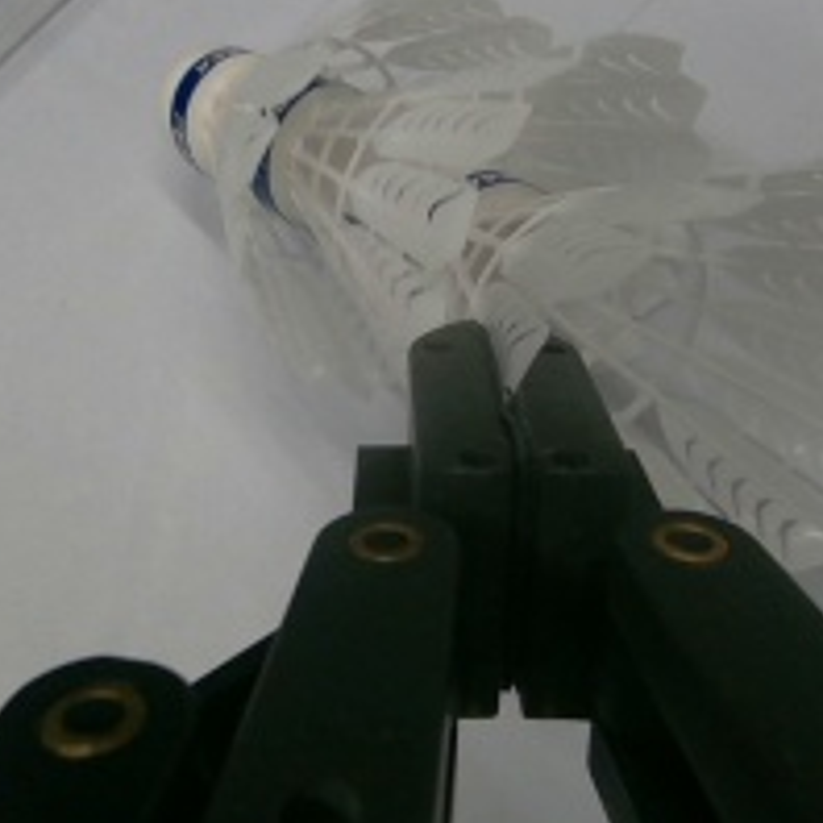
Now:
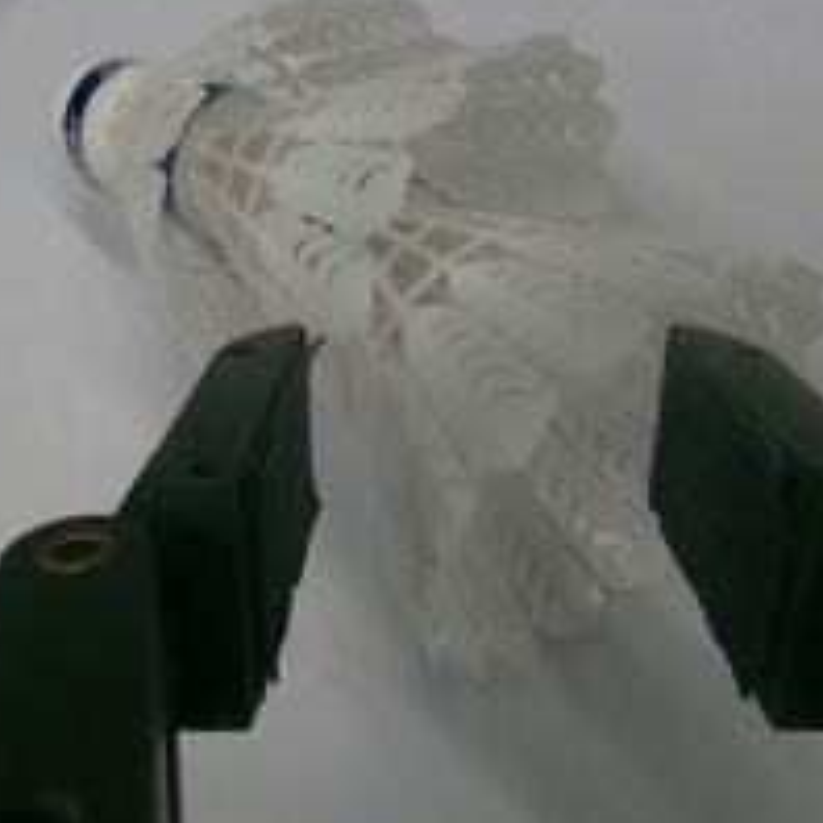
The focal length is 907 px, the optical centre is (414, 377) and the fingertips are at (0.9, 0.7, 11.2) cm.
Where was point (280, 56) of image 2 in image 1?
[365, 43]
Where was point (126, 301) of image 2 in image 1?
[224, 268]
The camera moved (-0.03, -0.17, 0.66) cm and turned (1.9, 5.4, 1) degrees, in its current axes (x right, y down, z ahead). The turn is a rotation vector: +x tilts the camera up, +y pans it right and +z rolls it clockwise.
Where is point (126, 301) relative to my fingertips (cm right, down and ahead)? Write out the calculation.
Same point in image 1: (224, 268)
Lens distortion: small
Corrected for the turn = (224, 268) rotated by (-1.9, -5.4, -1) degrees = (132, 300)
Shift in x = 132 - 126 = 6 px, too small to triangulate
Depth by eye ~ 17.1 cm
Right of the camera = (x - centre x) * depth / focal length = (126 - 414) * 17.1 / 907 = -5.4 cm
Down from the camera = (y - centre y) * depth / focal length = (301 - 377) * 17.1 / 907 = -1.4 cm
Offset = (right, down, depth) - fingertips = (-5.4, -1.4, 17.1) - (0.9, 0.7, 11.2) = (-6.3, -2.1, 5.9) cm
Between the fingers? no
